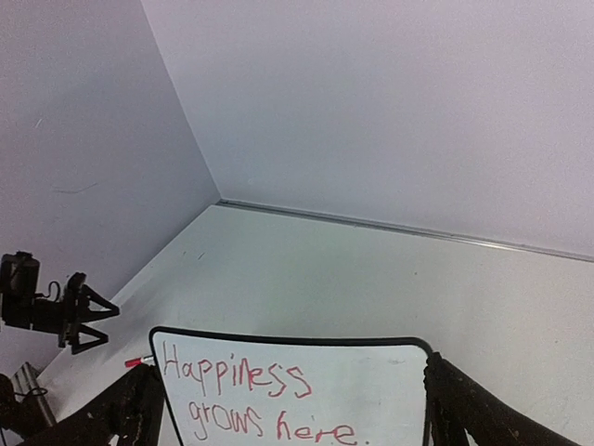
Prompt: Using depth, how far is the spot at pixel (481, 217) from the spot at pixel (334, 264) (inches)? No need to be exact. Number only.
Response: 12

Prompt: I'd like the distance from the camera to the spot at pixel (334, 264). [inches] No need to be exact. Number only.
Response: 24

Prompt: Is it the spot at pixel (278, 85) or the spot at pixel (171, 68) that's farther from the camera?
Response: spot at pixel (171, 68)

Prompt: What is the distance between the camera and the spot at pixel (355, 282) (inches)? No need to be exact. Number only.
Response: 22

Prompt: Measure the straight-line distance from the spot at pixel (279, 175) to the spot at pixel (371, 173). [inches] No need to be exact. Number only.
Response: 10

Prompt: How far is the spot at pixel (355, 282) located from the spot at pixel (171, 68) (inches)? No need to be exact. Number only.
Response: 28

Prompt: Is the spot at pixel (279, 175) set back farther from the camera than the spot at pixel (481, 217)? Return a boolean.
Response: True

